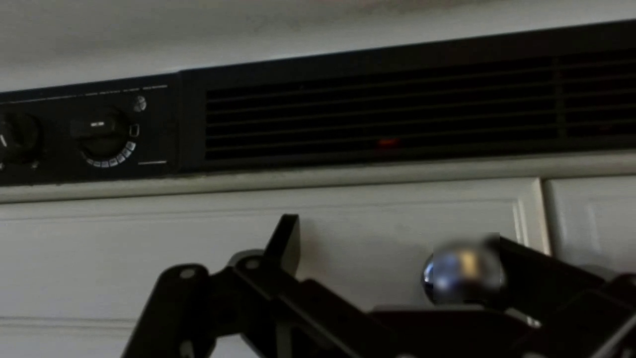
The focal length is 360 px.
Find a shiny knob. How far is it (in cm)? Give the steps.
Position in the image: (461, 275)
Edges: (422, 270), (506, 274)
Apparent span = √((506 − 422)² + (274 − 270)²) = 84 px
Real span ≈ 3.1 cm
Depth = focal length × real span / apparent span = 360 × 3.1 / 84 = 13.3 cm
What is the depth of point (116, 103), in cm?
18.3
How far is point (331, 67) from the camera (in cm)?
16.3
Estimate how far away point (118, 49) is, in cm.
18.4
